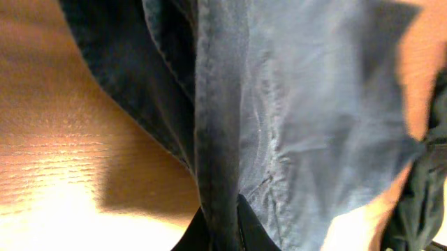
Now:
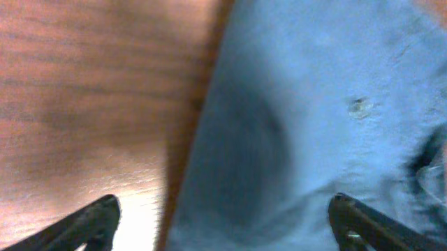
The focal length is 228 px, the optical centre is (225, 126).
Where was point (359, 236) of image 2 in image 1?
on the gripper
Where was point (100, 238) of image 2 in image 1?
on the gripper
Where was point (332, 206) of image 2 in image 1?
on the gripper
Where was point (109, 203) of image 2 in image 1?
on the gripper
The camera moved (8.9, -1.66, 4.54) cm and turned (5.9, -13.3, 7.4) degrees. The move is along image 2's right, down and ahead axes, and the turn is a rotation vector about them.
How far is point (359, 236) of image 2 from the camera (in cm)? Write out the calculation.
Same point in image 1: it moves with the camera, so can't triangulate
Estimated depth ≈ 7.7 cm
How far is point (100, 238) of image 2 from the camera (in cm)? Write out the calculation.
Same point in image 1: it moves with the camera, so can't triangulate
Estimated depth ≈ 8.3 cm
